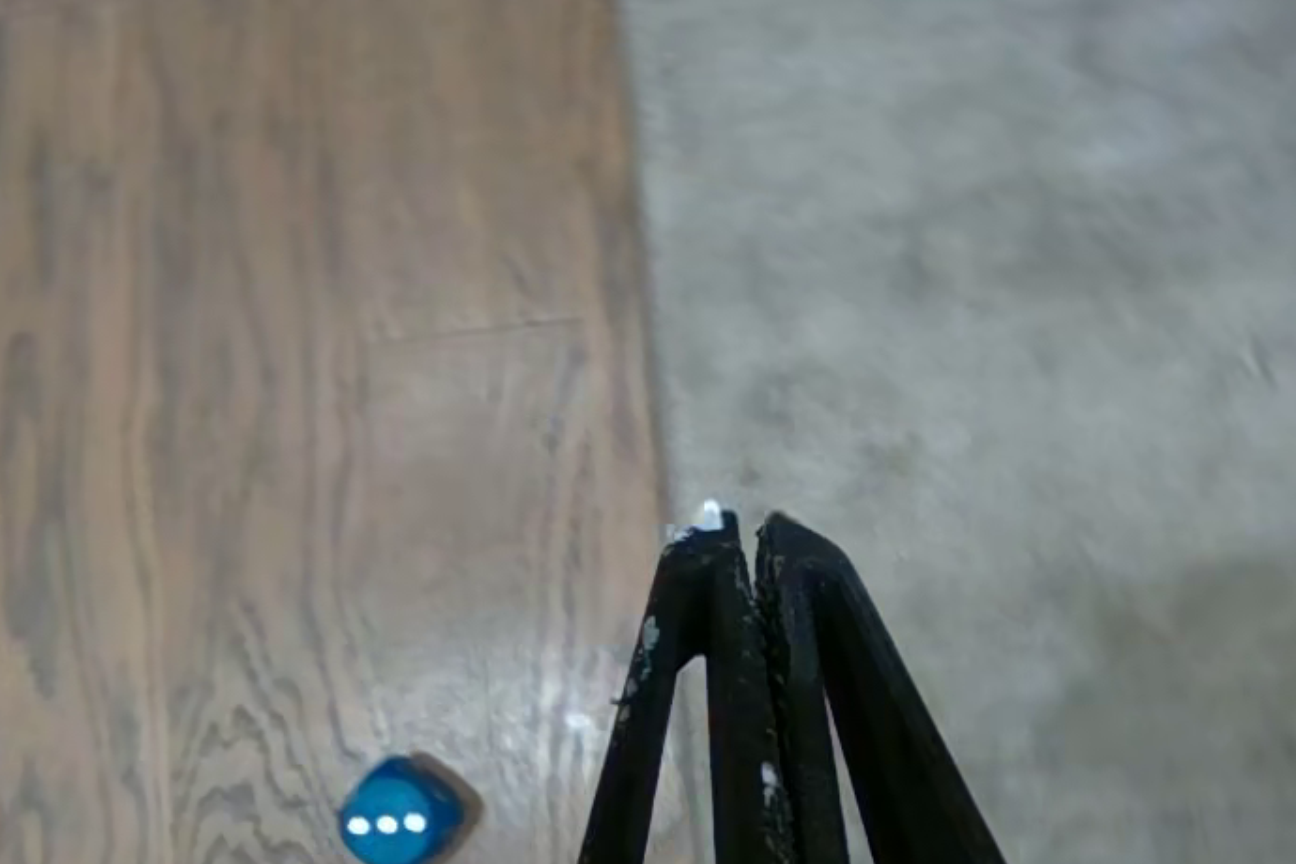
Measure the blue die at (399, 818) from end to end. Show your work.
Actual span ≈ 5.6 cm
Endpoints: (364, 860), (437, 775)
Apparent span = √((437 − 364)² + (860 − 775)²) = 112 px
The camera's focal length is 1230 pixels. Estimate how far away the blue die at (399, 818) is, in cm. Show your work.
Depth = focal length × actual span ÷ apparent span = 1230 × 5.6 ÷ 112 = 61.5 cm
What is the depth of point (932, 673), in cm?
63.9
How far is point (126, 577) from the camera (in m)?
0.698
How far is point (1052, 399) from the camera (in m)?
0.642
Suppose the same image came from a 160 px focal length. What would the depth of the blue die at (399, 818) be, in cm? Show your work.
Depth = focal length × actual span ÷ apparent span = 160 × 5.6 ÷ 112 = 8.0 cm
